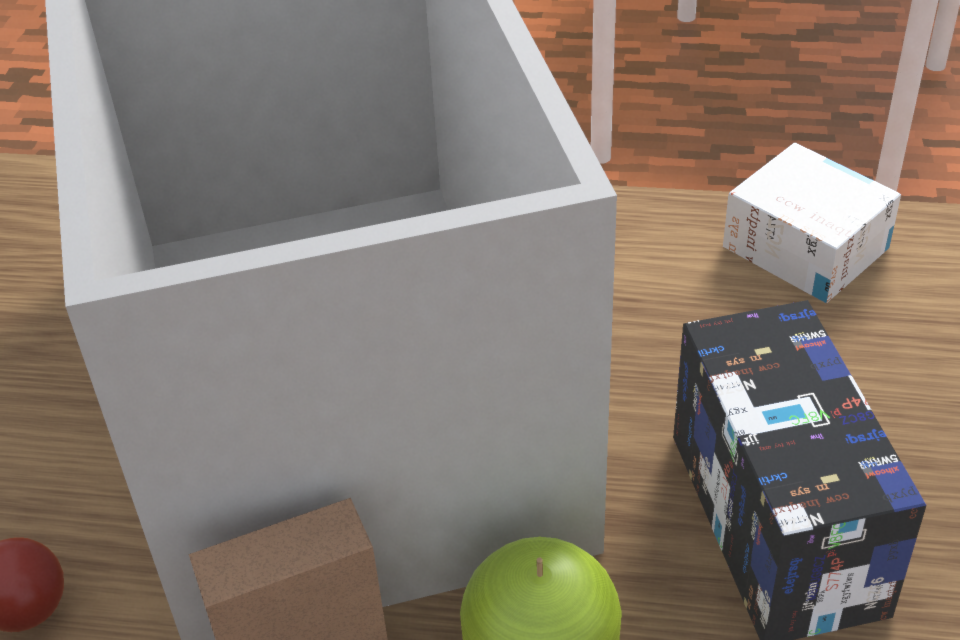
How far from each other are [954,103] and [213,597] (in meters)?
1.661

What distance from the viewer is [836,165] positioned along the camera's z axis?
79.6 cm

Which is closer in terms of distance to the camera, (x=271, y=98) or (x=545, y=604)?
(x=545, y=604)

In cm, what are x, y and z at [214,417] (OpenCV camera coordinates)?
(-10.2, 3.8, 52.9)

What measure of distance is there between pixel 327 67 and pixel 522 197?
30.5 centimetres

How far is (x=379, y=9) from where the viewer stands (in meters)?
0.760

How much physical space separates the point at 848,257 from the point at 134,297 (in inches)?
17.06

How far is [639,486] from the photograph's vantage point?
68.6 cm

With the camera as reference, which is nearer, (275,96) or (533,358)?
(533,358)

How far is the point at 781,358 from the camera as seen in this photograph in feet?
2.066

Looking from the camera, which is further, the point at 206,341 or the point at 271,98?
the point at 271,98

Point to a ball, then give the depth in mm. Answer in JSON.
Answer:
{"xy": [28, 584], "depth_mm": 615}

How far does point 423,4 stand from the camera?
76.5 cm

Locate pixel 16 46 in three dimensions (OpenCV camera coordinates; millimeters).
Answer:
(-726, -428, 2151)

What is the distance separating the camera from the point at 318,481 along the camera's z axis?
1.869ft

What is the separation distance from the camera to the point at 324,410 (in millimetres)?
542

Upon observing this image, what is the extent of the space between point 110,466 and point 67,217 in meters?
0.234

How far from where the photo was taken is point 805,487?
1.890ft
